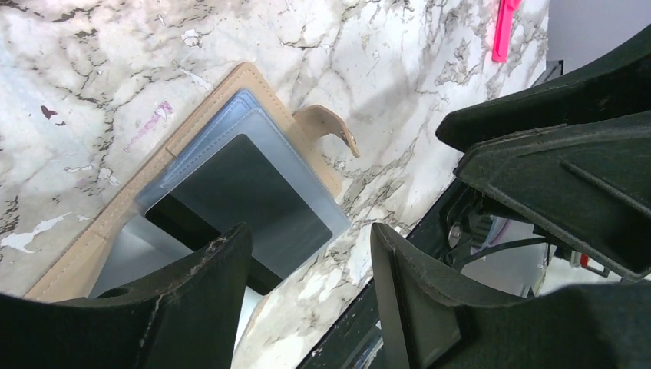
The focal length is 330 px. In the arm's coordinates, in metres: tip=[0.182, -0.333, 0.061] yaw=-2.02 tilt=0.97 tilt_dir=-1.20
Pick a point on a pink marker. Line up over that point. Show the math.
Pink marker: at (505, 31)
Going straight down, the gripper lands at: (274, 216)
Error right in the picture: about 0.332 m
Error up in the picture: about 0.142 m
Picture right, in the arm's axes = (cos(yaw), sin(yaw)) = (cos(-2.02), sin(-2.02)) = (-0.434, -0.901)
Picture up, in the arm's axes = (-sin(yaw), cos(yaw)) = (0.901, -0.434)
Move = error right * picture right + error up * picture up = 0.332 * (-0.434, -0.901) + 0.142 * (0.901, -0.434) = (-0.016, -0.361) m
Goal = tip + move = (0.182, -0.333) + (-0.016, -0.361) = (0.166, -0.694) m
Length of the move = sqrt((-0.016)^2 + (-0.361)^2) = 0.361 m
Lined up before moving (within 0.02 m)? 0.361 >= 0.02, so no
